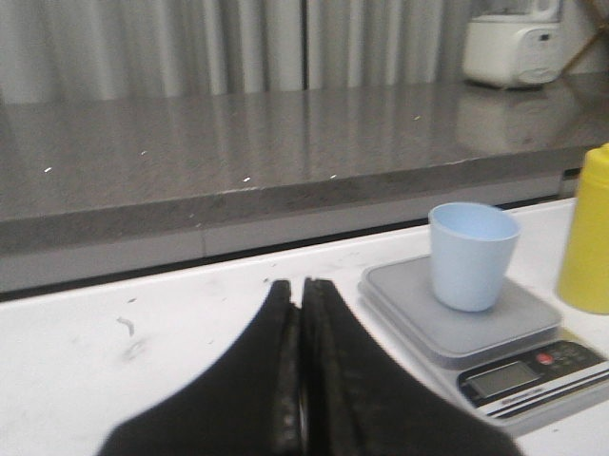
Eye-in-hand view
How far is the surface at (572, 347) from where the picture was taken? Roughly is fine. Say it as you would aloud. -> Forty-two centimetres.
How far is the surface at (307, 351) from where the picture was taken? Roughly is fine. Say it as you would aloud. -> Ten centimetres.
How far is the surface at (210, 393) from where the picture was taken? Roughly is fine. Say it as you would aloud. -> Seven centimetres.
How far is the surface at (491, 61) from where the picture was taken? Roughly is fine. Say it as you would aloud. -> One hundred twenty centimetres.
How far is the surface at (387, 188) from where the picture was taken? Roughly is fine. Say it as you would aloud. -> Sixty-three centimetres.
